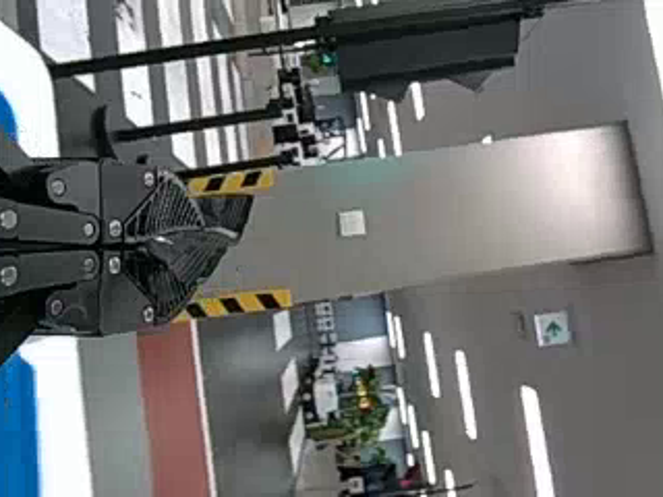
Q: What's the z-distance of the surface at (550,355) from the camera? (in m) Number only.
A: 3.65
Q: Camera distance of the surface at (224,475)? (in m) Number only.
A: 3.47
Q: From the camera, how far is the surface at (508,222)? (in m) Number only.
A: 2.29
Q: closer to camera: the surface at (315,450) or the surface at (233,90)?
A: surface at (233,90)
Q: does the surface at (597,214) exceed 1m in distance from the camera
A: Yes.
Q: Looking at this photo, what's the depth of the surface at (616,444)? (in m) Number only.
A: 2.86
